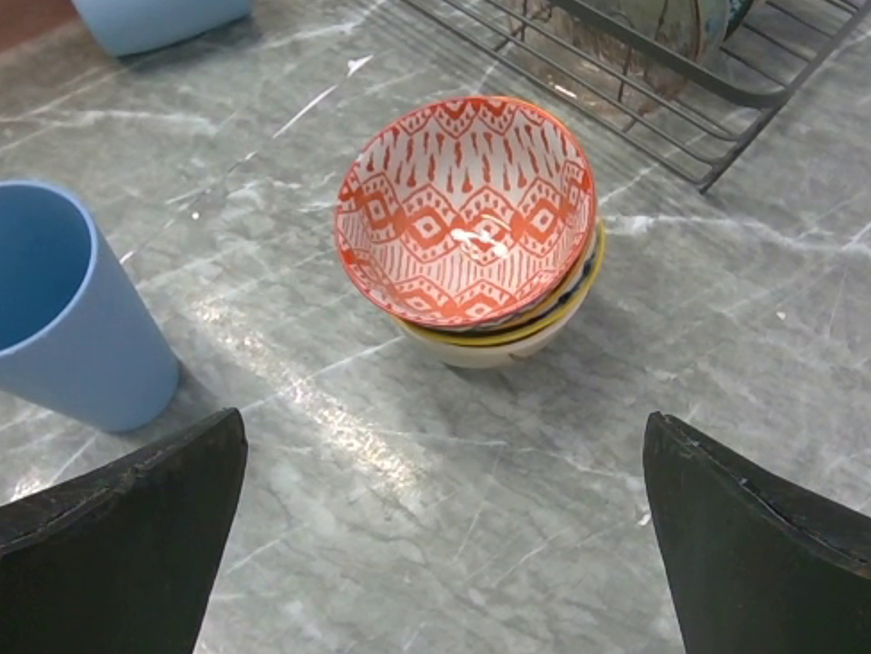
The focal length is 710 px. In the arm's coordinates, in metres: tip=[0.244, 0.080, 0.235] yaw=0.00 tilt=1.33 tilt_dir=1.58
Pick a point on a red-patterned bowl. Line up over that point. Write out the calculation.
Red-patterned bowl: at (470, 204)
Where the gripper would land: (462, 580)
Gap right in the image: about 0.003 m
Gap up in the image: about 0.175 m
Image right, in the arm's axes = (cos(yaw), sin(yaw)) = (cos(0.00), sin(0.00)) = (1.000, 0.000)
Image up, in the arm's axes = (-sin(yaw), cos(yaw)) = (0.000, 1.000)
Move = gap right * image right + gap up * image up = 0.003 * (1.000, 0.000) + 0.175 * (0.000, 1.000) = (0.003, 0.175) m
New position = tip + move = (0.244, 0.080) + (0.003, 0.175) = (0.247, 0.255) m
Length of the move = sqrt(0.003^2 + 0.175^2) = 0.175 m
Lined up before the move (within 0.02 m)? 0.175 >= 0.02, so no
